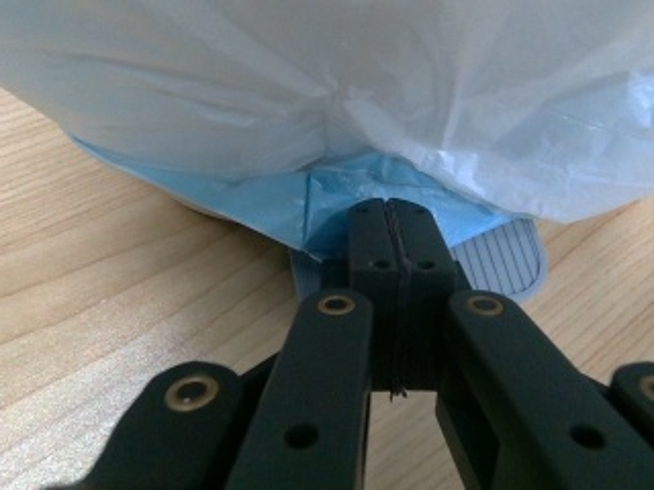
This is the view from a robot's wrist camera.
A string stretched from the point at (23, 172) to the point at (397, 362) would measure 13.1cm.
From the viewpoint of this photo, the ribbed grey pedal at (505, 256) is 11.1cm away.
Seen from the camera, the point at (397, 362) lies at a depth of 8.4cm.
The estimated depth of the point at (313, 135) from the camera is 7.9cm.
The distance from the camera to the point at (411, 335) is 8.3cm.
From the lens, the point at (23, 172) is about 14.4cm away.
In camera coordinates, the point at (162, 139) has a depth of 7.4cm.
